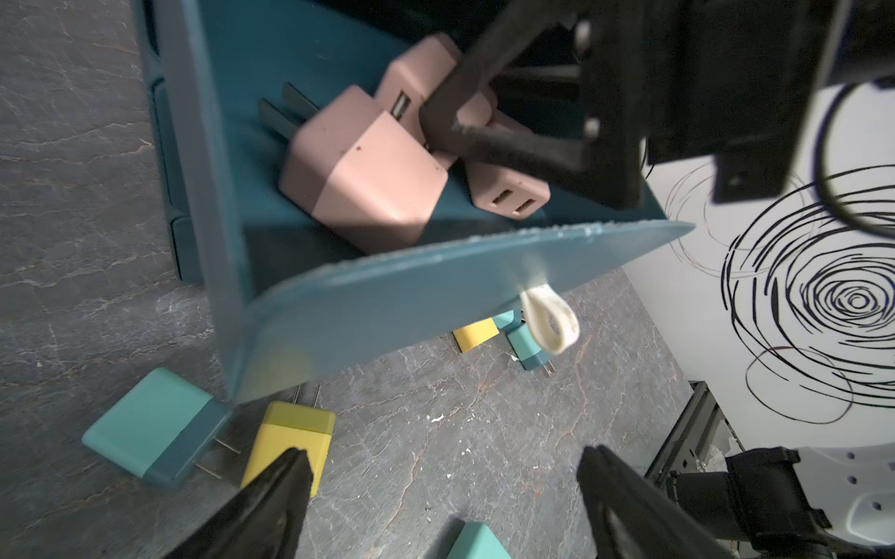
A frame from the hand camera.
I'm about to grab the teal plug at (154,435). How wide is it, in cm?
4.7 cm.
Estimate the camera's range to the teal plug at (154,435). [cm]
15.5 cm.
